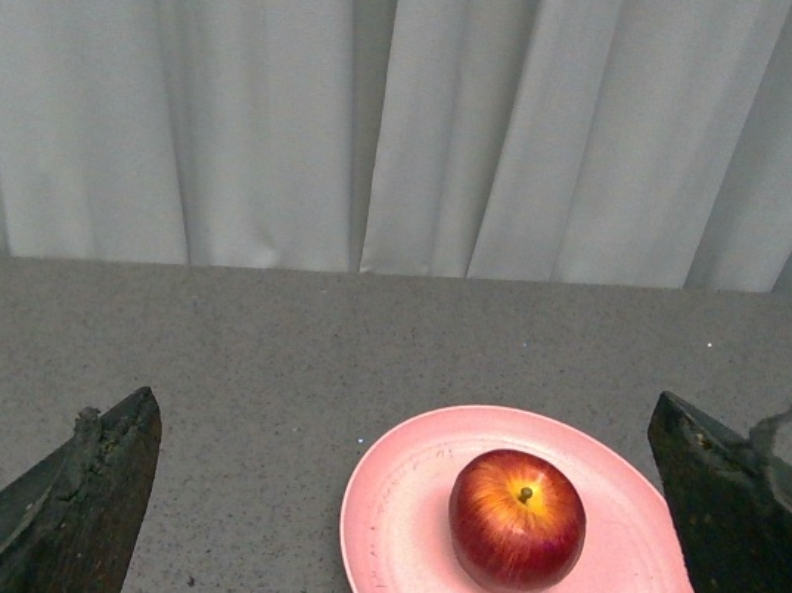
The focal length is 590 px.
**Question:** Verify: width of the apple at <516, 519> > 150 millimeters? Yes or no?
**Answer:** No

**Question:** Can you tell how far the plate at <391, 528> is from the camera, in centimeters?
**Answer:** The depth is 39.9 centimeters.

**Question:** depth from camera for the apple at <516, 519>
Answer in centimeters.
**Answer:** Around 33.4 centimeters.

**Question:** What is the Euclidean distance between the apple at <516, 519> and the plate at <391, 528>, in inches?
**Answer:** Roughly 3.9 inches.

